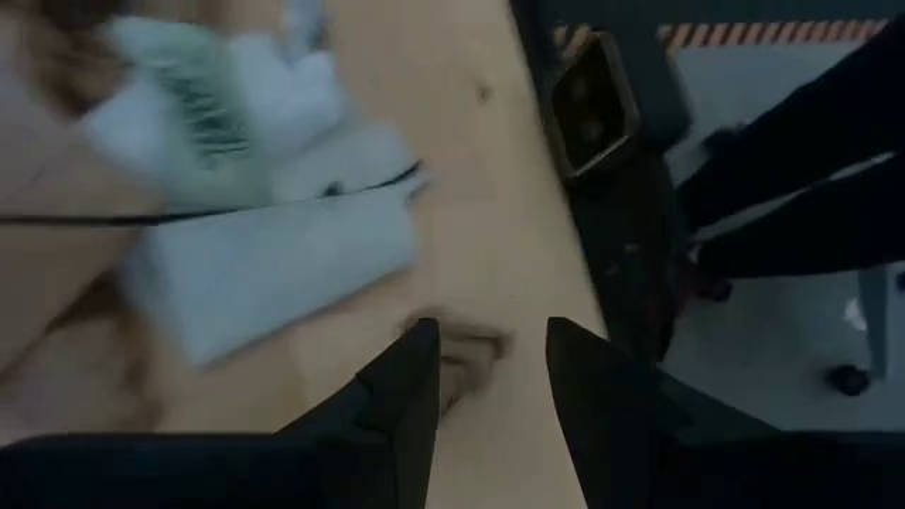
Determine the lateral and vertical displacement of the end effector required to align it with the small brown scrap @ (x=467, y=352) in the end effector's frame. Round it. 1 cm left, 3 cm down
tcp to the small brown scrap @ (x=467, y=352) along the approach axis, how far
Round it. 5 cm
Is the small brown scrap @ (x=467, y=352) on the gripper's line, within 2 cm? nope
